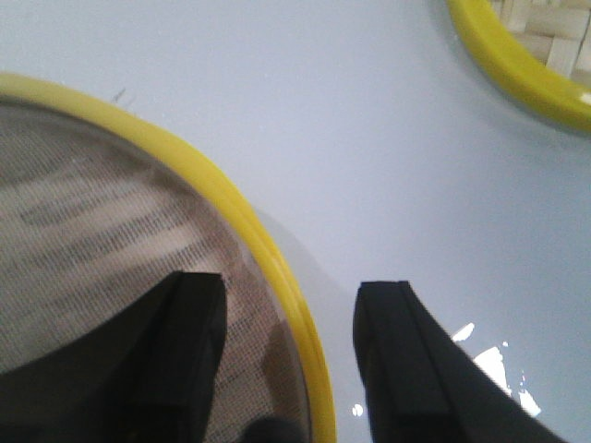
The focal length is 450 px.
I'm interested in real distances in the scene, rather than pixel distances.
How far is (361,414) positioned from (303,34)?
22.5 cm

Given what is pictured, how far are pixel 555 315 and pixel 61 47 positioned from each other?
12.94 inches

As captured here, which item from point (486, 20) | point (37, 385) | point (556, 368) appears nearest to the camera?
point (37, 385)

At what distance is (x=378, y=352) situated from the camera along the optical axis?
3.45 inches

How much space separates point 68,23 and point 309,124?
16.3 centimetres

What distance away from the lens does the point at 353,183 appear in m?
0.266

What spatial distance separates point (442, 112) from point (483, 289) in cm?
10.8

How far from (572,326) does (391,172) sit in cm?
13.0

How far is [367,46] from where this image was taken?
28.8cm

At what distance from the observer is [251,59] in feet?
0.928

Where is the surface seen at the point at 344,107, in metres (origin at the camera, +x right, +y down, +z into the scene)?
(0.030, -0.057, 0.277)

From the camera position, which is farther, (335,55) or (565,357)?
(335,55)

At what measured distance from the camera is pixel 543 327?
0.250m

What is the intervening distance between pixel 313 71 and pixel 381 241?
0.113 metres

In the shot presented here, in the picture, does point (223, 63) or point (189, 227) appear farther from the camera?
point (223, 63)

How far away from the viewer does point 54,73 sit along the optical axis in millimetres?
276

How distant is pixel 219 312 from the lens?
10.3cm

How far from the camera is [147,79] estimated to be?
10.91 inches

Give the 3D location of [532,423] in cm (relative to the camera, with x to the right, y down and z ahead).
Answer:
(3.5, 3.3, 6.7)

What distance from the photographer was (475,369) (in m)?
0.080

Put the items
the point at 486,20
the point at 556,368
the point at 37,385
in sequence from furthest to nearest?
the point at 486,20, the point at 556,368, the point at 37,385

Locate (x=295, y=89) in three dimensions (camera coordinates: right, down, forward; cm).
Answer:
(0.0, -6.8, 27.9)

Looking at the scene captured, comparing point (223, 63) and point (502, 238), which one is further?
point (223, 63)
